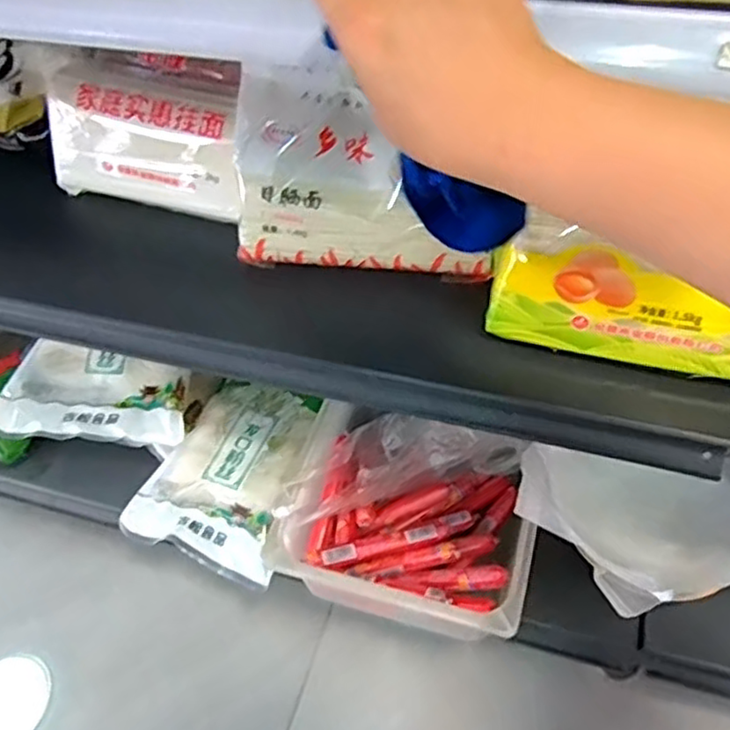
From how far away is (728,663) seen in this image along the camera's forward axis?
2.176 ft

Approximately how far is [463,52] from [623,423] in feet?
1.163

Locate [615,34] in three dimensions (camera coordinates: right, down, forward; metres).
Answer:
(0.124, -0.163, 0.336)

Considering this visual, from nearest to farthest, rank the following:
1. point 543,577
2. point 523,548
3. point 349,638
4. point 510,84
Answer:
point 510,84, point 523,548, point 543,577, point 349,638

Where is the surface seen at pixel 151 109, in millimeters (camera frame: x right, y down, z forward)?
(-209, -251, 668)

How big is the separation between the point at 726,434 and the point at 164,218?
56.8cm

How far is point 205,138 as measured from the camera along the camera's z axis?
65.8cm

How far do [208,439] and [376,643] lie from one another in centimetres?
30.3

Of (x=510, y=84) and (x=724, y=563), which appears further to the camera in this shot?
(x=724, y=563)

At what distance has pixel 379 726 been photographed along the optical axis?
72.7 centimetres

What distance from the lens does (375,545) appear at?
676 millimetres

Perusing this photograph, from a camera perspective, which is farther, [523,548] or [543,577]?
[543,577]

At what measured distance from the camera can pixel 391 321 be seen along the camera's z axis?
2.109ft

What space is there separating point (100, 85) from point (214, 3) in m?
0.342

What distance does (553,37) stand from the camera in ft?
1.136

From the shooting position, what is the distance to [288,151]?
0.590m

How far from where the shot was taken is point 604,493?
697 mm

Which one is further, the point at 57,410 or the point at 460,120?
the point at 57,410

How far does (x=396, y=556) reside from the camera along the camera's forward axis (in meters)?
0.696

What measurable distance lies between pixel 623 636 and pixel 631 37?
0.574m

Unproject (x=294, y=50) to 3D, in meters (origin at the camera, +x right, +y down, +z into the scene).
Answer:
(-0.040, -0.177, 0.384)

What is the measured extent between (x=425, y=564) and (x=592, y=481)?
19.1cm

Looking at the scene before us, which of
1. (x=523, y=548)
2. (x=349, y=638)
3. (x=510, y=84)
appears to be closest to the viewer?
(x=510, y=84)
